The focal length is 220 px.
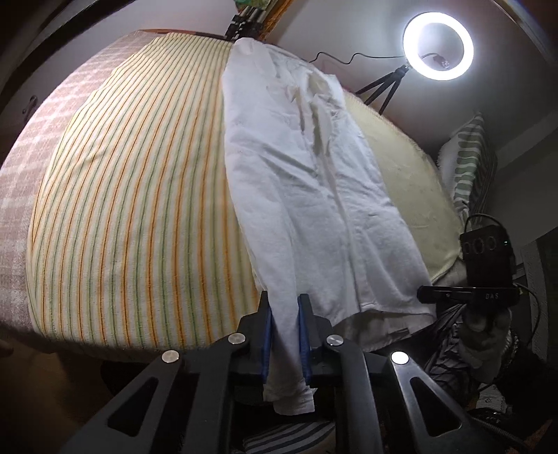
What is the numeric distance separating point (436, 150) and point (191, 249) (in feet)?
3.85

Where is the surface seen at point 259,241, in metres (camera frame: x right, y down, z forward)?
(-0.013, 0.001, 0.129)

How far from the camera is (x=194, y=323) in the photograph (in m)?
0.12

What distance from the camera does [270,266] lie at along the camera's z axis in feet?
0.40

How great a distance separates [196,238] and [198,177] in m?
0.05

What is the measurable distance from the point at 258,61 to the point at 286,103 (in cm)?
14.0

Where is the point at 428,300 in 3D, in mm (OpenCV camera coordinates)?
(153, 63, 176)

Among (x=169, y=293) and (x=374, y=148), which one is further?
(x=374, y=148)

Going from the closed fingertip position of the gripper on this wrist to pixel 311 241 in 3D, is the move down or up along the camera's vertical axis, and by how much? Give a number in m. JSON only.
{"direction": "up", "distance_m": 0.033}

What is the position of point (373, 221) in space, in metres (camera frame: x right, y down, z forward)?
(0.098, -0.019, 0.212)

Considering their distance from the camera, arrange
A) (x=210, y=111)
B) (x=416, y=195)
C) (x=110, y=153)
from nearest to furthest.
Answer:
(x=110, y=153) → (x=210, y=111) → (x=416, y=195)

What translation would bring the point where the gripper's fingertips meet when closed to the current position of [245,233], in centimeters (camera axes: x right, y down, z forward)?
(-2.2, -3.8, 0.1)

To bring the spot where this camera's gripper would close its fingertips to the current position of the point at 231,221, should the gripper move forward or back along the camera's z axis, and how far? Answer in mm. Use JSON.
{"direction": "forward", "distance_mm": 27}

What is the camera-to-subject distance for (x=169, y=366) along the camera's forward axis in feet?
0.19

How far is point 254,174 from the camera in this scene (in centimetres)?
15.5

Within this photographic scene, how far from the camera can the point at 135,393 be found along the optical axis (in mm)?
42

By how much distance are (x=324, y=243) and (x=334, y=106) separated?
0.28 metres

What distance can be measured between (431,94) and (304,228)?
0.87 metres

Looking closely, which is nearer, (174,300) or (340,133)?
(174,300)

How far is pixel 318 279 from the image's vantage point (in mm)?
156

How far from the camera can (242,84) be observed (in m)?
0.23

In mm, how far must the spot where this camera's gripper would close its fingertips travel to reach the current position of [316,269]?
41

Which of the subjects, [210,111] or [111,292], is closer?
[111,292]

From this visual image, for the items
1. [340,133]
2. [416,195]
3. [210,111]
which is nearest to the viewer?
[210,111]

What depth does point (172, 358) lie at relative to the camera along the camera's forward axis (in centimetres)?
6.1

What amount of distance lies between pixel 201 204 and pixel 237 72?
9.39 inches

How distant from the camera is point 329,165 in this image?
0.23 meters
